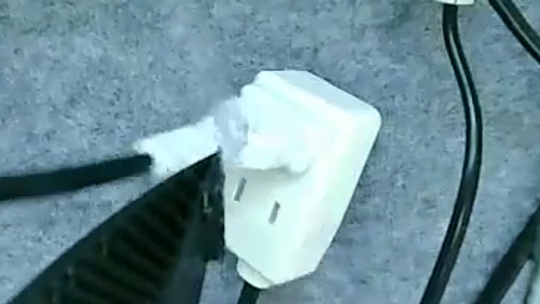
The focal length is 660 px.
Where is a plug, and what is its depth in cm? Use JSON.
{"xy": [285, 208], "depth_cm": 15.9}
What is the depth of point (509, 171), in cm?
17.3
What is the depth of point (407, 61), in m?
0.172
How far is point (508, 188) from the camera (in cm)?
17.3
